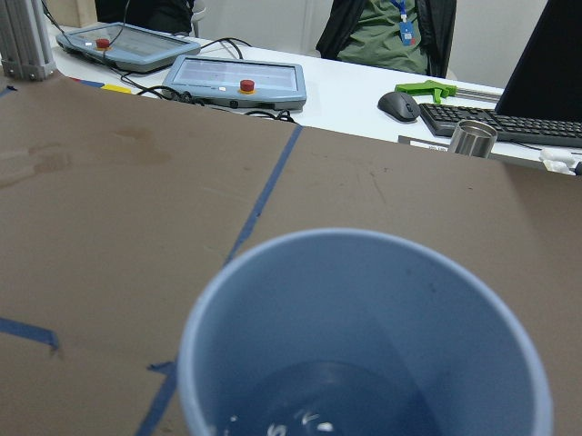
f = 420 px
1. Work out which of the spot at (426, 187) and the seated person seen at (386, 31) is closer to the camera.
The spot at (426, 187).
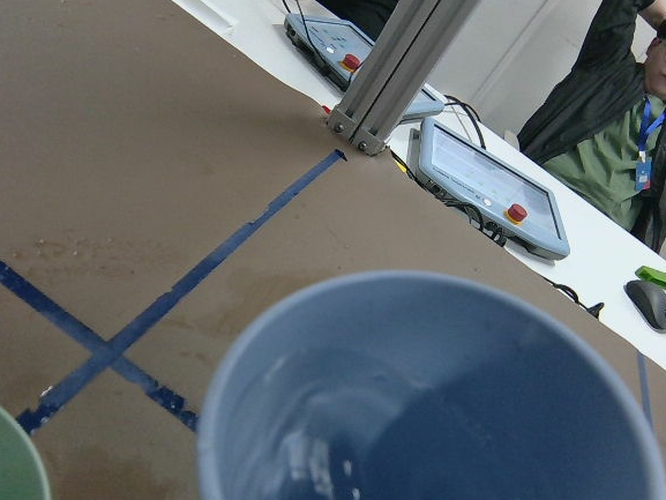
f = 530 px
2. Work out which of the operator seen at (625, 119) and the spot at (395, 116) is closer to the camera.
The spot at (395, 116).
